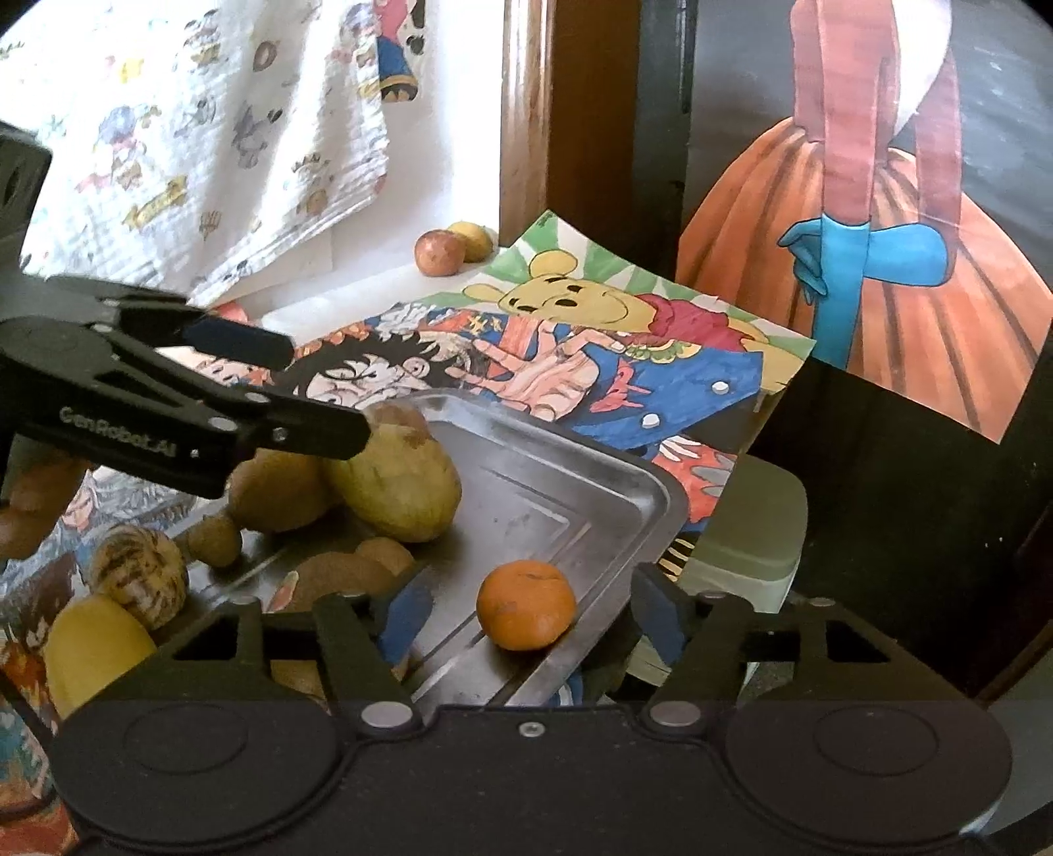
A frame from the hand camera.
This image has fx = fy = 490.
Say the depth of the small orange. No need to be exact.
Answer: 0.17 meters
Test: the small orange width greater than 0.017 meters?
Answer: Yep
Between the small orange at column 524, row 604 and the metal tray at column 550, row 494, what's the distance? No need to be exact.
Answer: 0.10 meters
